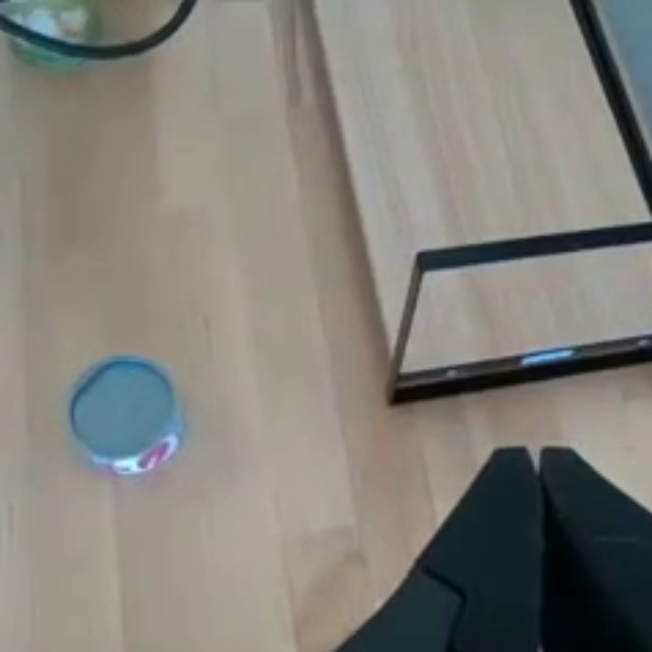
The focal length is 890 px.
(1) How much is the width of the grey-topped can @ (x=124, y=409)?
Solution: 62 mm
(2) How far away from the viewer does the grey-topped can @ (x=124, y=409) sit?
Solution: 526 mm
